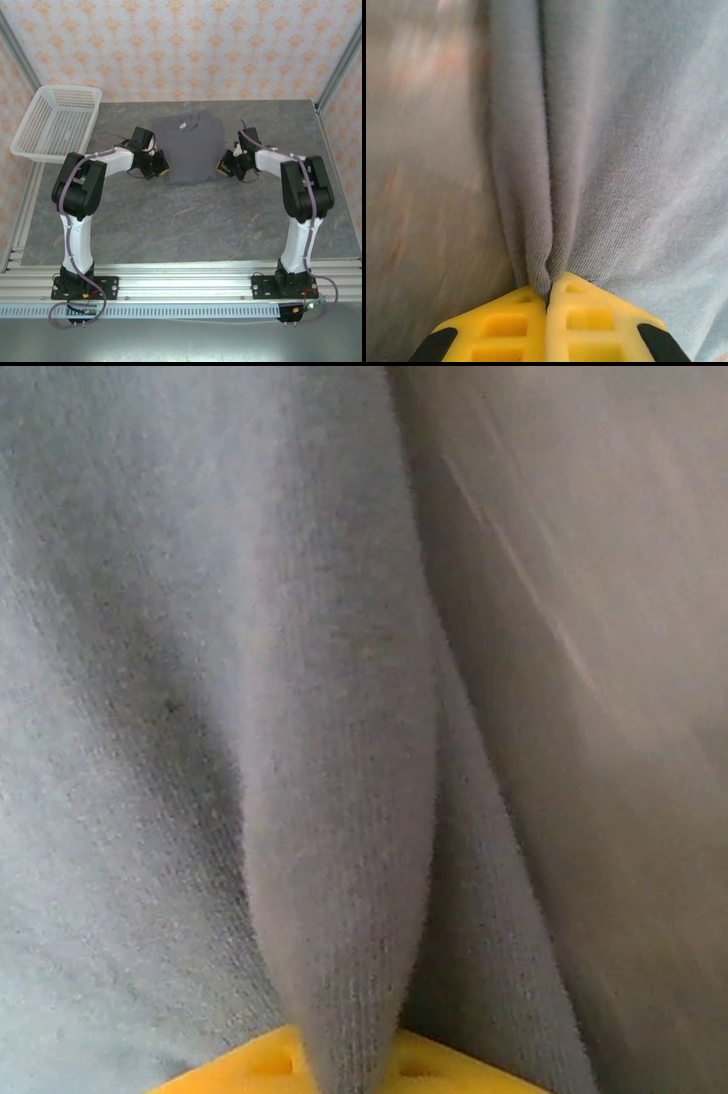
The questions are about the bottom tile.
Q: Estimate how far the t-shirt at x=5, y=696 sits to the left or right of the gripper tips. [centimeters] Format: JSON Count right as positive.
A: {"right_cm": -5.7}
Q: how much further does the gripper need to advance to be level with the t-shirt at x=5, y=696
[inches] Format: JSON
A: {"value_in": 2.0}
